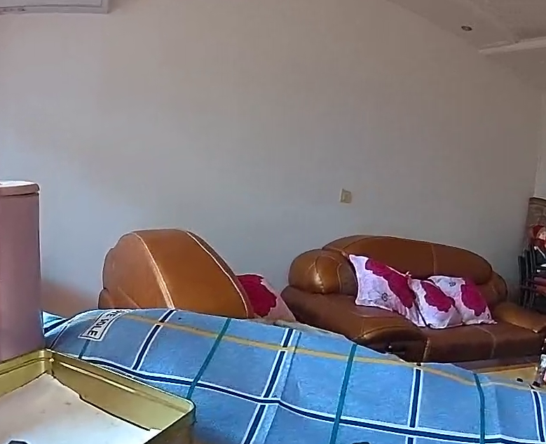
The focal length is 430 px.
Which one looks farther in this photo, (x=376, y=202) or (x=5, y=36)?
(x=376, y=202)

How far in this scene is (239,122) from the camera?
2.73 meters

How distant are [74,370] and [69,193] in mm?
2199

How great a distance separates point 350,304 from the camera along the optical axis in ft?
7.91

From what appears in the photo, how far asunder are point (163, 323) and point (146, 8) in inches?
98.73

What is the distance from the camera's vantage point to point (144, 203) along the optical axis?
2.51 m

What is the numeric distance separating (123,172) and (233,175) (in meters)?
0.69

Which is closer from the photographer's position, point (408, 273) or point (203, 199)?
point (203, 199)

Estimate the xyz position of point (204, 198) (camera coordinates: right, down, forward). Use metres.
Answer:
(-0.420, -0.147, 2.664)

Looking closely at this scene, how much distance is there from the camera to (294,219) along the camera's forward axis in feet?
9.59

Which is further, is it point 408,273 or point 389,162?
point 389,162

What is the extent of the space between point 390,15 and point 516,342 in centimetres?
260.5

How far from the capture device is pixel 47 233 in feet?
7.46

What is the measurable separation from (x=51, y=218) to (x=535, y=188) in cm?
453.4

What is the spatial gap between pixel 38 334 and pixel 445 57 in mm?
3889

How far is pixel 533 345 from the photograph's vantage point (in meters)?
2.69

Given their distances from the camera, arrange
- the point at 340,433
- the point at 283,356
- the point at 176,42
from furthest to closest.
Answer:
the point at 176,42, the point at 283,356, the point at 340,433

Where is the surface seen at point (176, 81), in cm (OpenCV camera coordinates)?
(-54.7, -89.5, 254.2)

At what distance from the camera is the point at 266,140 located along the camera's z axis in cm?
281.2

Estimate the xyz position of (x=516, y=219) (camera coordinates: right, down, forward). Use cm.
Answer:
(251.2, -17.5, 395.5)

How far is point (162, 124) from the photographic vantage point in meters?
2.53

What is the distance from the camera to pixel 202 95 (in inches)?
102.94

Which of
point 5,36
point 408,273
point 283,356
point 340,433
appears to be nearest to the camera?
point 340,433
